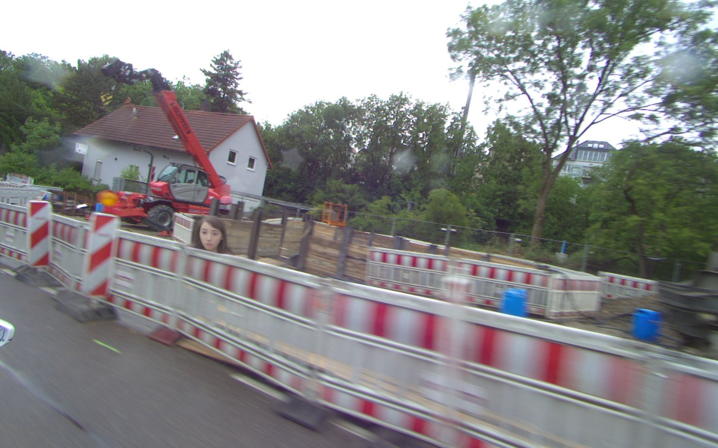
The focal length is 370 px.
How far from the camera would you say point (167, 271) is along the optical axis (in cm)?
439

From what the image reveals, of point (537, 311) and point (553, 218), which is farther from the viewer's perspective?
point (553, 218)

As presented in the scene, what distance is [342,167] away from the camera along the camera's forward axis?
5227 centimetres

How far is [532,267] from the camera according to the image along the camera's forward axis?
1608cm

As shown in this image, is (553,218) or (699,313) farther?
(553,218)

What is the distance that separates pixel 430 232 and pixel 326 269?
15.5m

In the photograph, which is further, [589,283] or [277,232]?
[277,232]

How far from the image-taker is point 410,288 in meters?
9.00

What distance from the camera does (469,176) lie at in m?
48.1

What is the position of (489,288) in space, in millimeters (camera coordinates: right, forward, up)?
(3097, 8892, -1260)

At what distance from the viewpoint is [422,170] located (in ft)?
163

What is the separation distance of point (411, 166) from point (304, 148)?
1758 cm

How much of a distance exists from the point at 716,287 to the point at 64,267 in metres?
11.0

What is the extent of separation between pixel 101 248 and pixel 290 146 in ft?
169

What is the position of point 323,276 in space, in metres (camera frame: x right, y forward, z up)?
(-1.13, 11.18, -1.23)

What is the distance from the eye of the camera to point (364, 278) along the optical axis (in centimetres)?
1061

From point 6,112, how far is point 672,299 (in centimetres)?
5294

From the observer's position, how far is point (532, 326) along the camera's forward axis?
24.1 feet

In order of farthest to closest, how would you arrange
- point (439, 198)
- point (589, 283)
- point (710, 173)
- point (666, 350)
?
point (439, 198)
point (710, 173)
point (589, 283)
point (666, 350)

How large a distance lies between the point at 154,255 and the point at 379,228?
22.2 meters

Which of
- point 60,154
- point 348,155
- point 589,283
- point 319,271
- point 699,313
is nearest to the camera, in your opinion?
point 699,313

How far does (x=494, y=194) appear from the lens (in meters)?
44.4

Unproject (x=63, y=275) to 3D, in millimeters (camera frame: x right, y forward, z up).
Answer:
(-4572, 5686, -611)
